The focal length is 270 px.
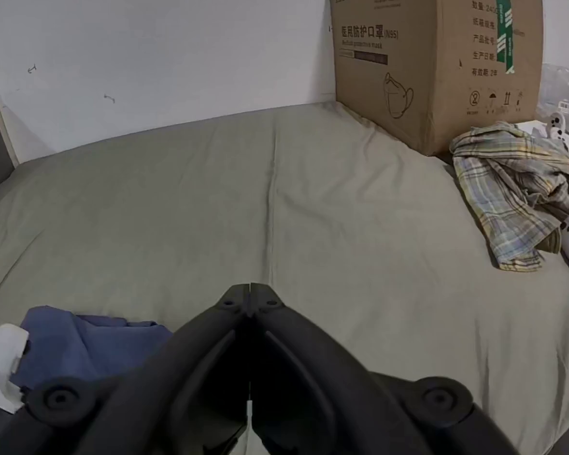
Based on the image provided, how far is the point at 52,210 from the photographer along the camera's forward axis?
50.7 cm

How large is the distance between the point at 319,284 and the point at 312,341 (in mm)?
273

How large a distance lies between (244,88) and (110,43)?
0.56m

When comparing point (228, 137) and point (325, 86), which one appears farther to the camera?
point (325, 86)

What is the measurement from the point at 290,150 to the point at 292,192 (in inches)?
7.69

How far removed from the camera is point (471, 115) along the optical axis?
0.57 m

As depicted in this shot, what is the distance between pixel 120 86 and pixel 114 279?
0.86m

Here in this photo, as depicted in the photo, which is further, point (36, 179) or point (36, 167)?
point (36, 167)

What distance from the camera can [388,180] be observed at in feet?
1.74

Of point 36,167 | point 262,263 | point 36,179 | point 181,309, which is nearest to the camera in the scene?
point 181,309

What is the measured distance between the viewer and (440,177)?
0.53m

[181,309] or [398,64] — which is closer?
[181,309]

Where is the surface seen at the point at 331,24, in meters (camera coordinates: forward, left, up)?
(0.877, -0.214, 0.786)

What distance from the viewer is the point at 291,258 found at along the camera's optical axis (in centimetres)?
38.6

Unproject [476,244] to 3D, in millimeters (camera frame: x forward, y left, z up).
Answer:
(368, -298, -40)

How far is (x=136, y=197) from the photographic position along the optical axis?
0.54m

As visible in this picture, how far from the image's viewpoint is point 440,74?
1.622 feet

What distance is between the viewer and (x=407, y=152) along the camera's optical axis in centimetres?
62.7

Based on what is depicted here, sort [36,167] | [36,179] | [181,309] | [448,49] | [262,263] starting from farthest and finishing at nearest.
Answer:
[36,167] → [36,179] → [448,49] → [262,263] → [181,309]

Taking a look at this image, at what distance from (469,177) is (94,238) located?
28.78 inches

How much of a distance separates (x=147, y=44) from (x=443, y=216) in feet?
3.48

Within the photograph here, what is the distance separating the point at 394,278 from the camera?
0.34 m

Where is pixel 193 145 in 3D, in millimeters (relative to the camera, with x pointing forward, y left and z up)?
(751, 267, 238)
